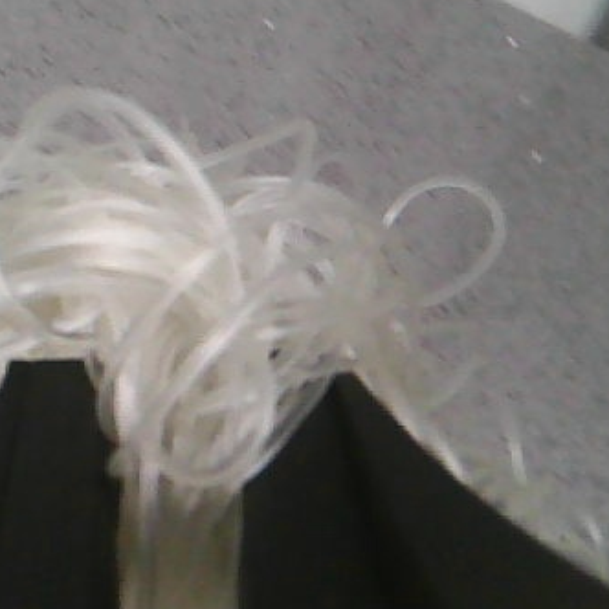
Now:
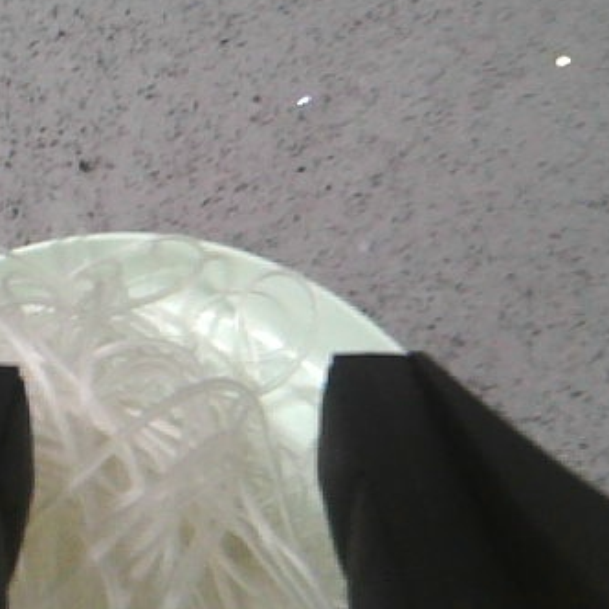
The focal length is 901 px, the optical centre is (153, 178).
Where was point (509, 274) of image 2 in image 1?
hidden
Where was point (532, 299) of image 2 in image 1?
hidden
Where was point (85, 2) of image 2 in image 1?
out of view
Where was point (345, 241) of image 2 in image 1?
out of view
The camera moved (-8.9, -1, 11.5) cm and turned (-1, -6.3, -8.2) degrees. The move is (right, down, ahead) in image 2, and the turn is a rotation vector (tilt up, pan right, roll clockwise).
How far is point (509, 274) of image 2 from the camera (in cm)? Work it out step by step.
In image 1: hidden, so can't triangulate
Depth ≈ 27.7 cm
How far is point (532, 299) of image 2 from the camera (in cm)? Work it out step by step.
In image 1: hidden, so can't triangulate
Depth ≈ 27.3 cm
